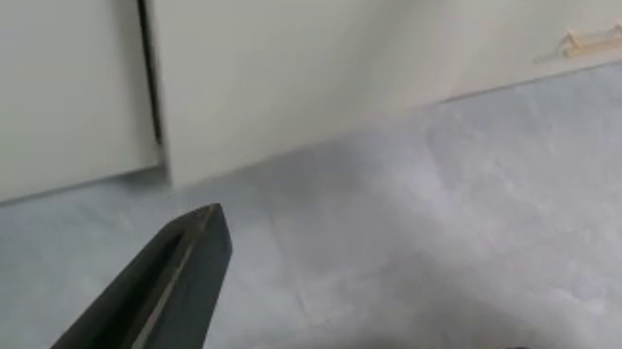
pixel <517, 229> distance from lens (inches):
35.9
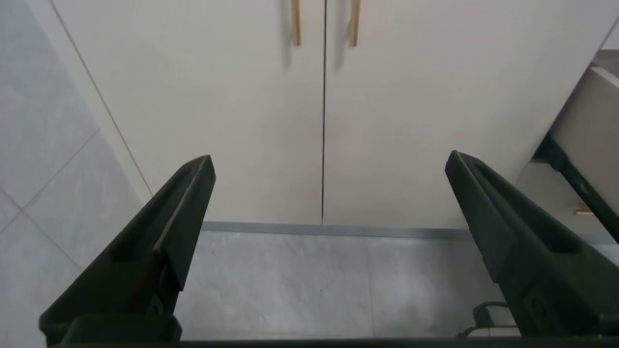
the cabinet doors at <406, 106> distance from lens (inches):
20.6
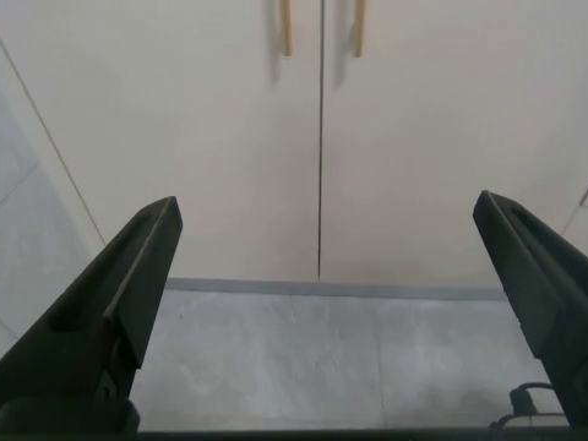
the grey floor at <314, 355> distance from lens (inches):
29.8
